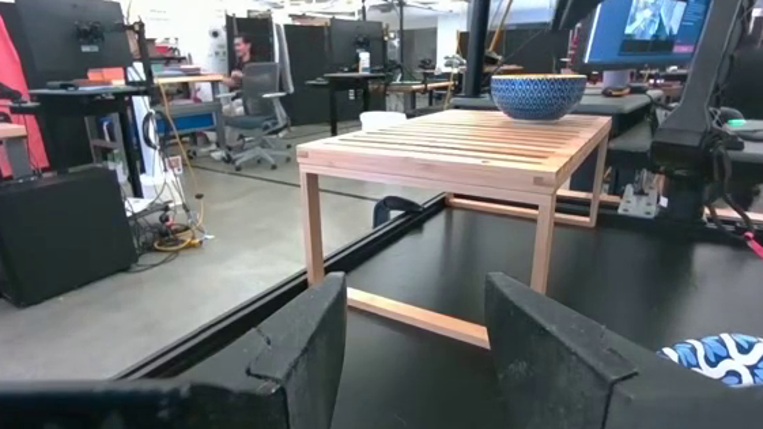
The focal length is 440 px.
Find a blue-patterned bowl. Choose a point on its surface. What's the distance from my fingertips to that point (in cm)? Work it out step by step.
Where the fingertips would meet: pixel (417, 291), depth ≈ 11.0 cm
Blue-patterned bowl: pixel (537, 98), depth ≈ 53.7 cm
Ahead = object depth - fingertip depth = 53.7 - 11.0 = 42.7 cm
Right of the fingertips ≈ 18.7 cm
Down from the fingertips ≈ -16.0 cm
Distance = √(ahead² + right² + down²) = √(42.7² + 18.7² + (-16.0)²) = 49.3 cm
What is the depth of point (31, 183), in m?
2.114
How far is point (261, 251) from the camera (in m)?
2.742
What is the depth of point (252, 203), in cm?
366.3
